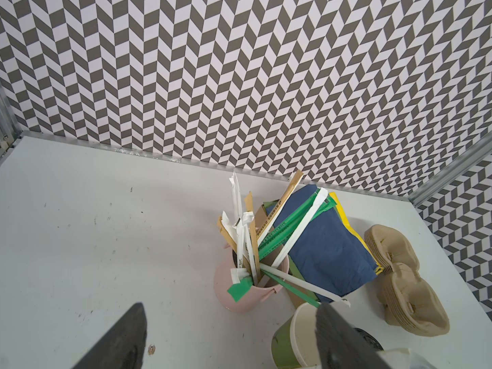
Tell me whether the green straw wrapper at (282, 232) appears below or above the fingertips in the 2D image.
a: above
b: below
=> a: above
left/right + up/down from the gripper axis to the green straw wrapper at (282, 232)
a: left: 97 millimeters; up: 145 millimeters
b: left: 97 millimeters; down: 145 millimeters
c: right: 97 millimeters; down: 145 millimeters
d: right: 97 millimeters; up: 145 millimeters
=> c: right: 97 millimeters; down: 145 millimeters
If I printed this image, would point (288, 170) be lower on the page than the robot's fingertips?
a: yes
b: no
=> b: no
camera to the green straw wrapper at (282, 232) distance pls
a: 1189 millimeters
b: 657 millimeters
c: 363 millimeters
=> c: 363 millimeters
